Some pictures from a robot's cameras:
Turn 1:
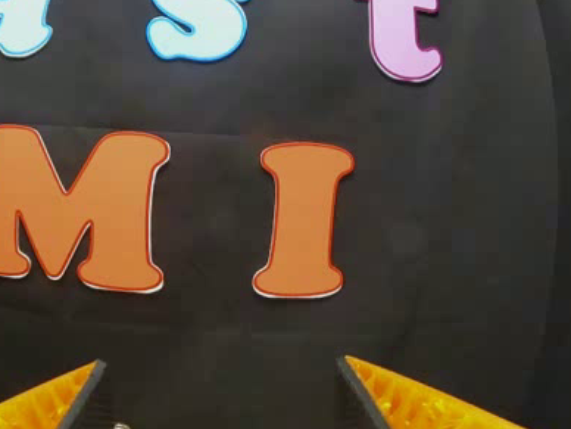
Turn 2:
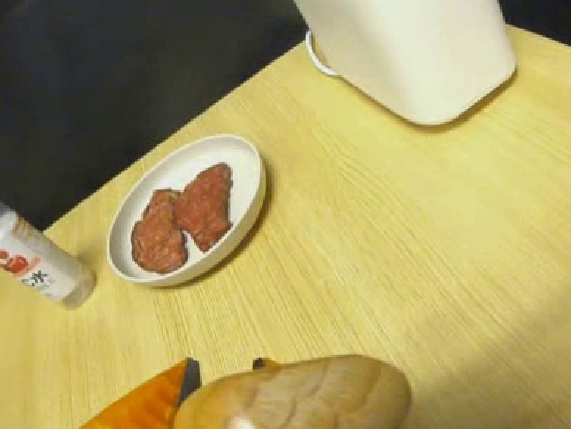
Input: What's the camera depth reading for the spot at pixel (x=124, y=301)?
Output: 18.1in
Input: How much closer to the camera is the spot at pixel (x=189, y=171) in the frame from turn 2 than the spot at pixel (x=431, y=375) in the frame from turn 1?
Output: 14.2in
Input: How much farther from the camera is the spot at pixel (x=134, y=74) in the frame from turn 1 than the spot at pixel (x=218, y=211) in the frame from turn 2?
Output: 12.0in
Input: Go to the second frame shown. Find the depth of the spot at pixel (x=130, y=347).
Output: 16.2in
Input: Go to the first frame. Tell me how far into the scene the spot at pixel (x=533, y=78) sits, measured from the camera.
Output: 36.5in
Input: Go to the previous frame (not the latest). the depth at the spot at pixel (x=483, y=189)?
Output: 35.1in
